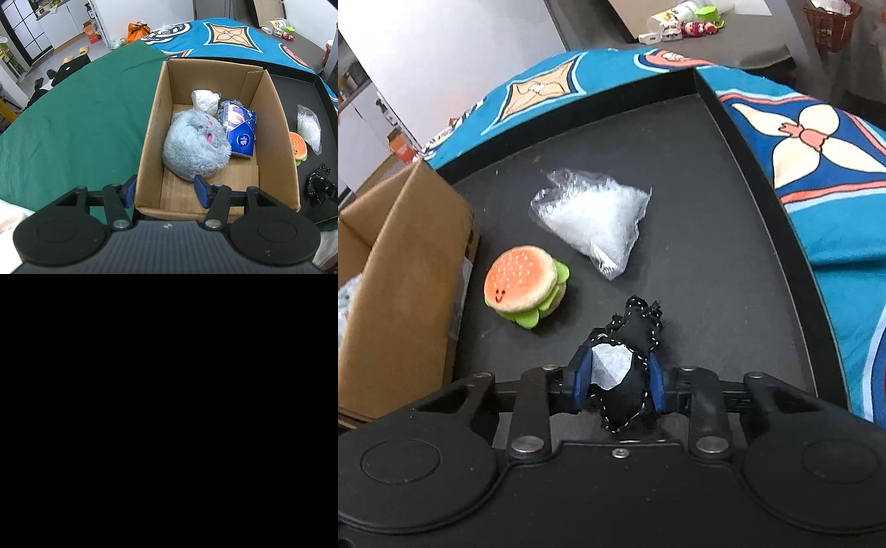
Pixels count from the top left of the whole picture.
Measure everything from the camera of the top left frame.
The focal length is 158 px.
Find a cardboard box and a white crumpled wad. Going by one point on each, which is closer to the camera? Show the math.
Cardboard box: pixel (280, 135), depth ≈ 13.6 cm
White crumpled wad: pixel (204, 100), depth ≈ 21.8 cm
Comparison: 13.6 < 21.8
Closer: cardboard box
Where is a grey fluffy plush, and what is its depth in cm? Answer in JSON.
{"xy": [194, 147], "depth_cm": 15.3}
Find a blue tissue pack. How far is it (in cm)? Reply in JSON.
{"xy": [240, 131], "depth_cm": 18.9}
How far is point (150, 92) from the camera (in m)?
0.310
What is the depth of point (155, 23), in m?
1.113
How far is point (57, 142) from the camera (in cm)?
29.5
